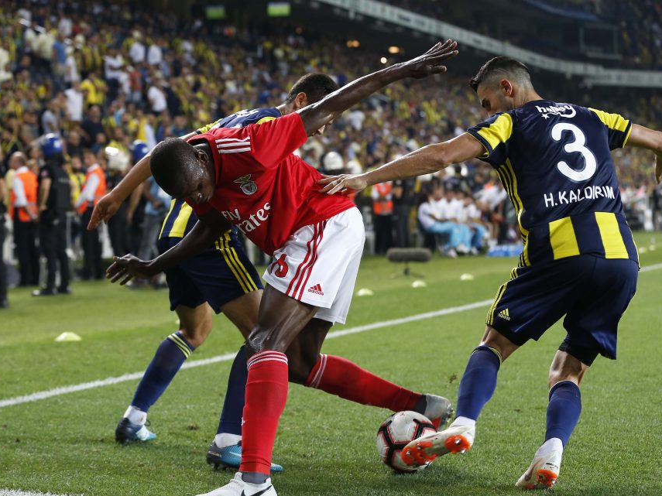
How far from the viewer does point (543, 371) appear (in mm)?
13091

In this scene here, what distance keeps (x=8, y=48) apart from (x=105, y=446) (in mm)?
30596

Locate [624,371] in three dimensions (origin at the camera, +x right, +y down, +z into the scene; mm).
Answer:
(2133, 895, 12871)

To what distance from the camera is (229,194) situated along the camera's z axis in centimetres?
754

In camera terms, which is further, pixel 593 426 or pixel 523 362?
pixel 523 362

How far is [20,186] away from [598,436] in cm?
1774

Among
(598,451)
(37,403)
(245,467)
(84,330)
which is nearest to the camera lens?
(245,467)

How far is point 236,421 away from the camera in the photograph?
845 cm

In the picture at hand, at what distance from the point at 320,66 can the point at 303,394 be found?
2237 inches

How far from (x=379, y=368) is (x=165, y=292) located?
13.1 meters

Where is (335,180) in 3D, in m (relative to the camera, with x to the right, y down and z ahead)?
(0.02, -0.30, 7.80)

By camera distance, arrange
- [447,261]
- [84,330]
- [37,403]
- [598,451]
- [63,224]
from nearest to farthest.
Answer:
1. [598,451]
2. [37,403]
3. [84,330]
4. [63,224]
5. [447,261]

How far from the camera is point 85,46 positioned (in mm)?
42917

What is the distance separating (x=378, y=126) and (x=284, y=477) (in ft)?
175

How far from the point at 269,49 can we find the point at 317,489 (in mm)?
58532

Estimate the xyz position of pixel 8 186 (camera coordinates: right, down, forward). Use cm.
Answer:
(-526, -100, 2892)

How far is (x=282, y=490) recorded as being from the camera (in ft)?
24.8

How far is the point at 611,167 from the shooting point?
26.1ft

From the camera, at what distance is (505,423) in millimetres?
9881

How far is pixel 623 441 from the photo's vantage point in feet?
29.2

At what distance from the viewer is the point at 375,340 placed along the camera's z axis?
16.6 metres

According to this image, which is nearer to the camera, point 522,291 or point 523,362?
point 522,291

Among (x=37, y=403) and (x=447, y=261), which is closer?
(x=37, y=403)
